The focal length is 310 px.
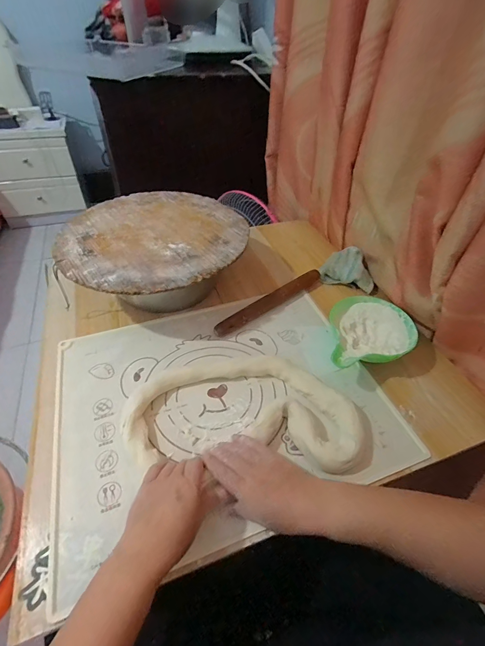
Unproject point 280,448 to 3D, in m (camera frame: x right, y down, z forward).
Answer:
(0.056, 0.183, 0.456)

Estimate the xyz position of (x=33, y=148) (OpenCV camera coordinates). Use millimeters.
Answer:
(-1056, -878, 1586)

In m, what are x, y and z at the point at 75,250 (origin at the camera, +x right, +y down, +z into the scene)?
(-0.300, -0.131, 0.567)

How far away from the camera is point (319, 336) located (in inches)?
23.90

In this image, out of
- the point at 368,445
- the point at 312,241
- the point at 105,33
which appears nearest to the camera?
the point at 368,445

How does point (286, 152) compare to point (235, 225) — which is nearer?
point (235, 225)

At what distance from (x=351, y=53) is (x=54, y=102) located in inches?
73.82

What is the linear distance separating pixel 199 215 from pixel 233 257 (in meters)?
0.176

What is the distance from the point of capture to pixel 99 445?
1.477 ft

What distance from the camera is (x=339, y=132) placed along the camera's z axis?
0.678 m

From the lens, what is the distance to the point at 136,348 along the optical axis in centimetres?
57.2

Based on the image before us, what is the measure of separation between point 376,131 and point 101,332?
642 millimetres

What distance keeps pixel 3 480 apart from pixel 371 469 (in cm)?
59.6

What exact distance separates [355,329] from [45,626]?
22.44 inches

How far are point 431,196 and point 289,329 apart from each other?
31.9 centimetres

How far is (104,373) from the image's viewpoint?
53.6 centimetres

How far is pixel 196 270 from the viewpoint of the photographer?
0.535 m

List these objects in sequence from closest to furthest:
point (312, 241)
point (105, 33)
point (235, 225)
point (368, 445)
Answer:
point (368, 445)
point (235, 225)
point (312, 241)
point (105, 33)

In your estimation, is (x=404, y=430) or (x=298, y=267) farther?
(x=298, y=267)

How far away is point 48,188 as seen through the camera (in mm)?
1743

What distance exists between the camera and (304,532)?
1.145ft

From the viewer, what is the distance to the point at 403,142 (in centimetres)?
54.2
